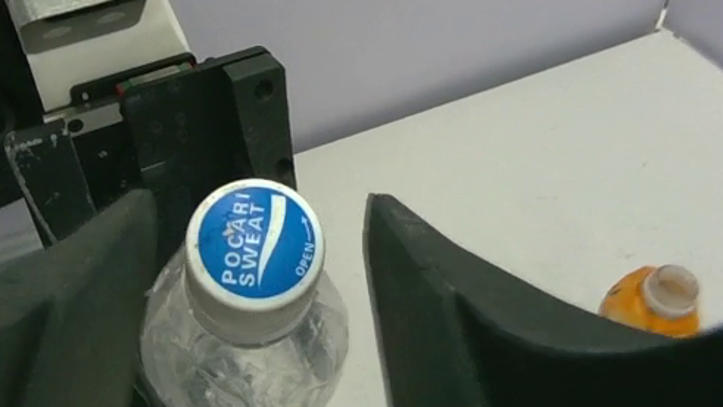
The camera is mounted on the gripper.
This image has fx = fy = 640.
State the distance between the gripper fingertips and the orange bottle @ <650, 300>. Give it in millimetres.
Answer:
I estimate 379 mm.
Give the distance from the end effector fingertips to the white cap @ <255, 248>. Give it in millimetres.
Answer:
That's about 21 mm.
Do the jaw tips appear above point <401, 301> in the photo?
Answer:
Yes.
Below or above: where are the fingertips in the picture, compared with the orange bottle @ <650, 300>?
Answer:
In the picture, the fingertips are above the orange bottle @ <650, 300>.
